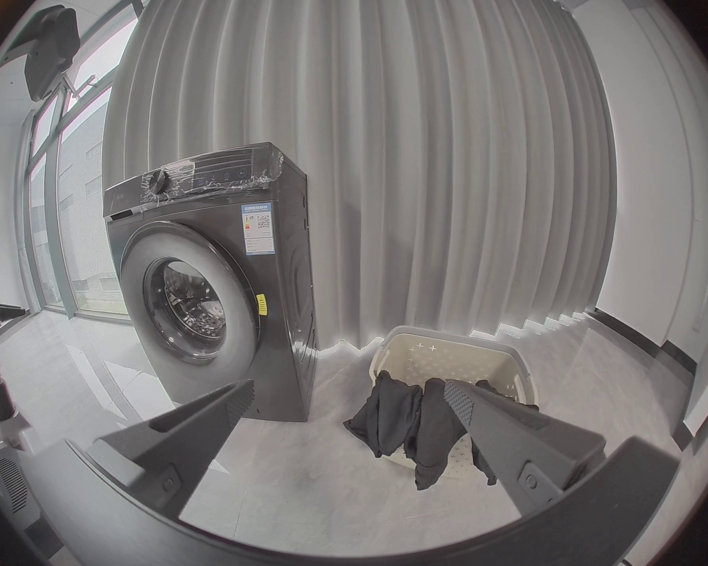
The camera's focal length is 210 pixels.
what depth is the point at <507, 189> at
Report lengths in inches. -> 32.4 inches
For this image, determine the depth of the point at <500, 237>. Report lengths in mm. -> 918 millimetres
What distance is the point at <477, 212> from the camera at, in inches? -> 34.1 inches
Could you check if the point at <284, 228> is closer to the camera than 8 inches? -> no
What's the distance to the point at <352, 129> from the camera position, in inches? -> 27.8 inches
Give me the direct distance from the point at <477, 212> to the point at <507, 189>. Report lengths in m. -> 0.221 metres
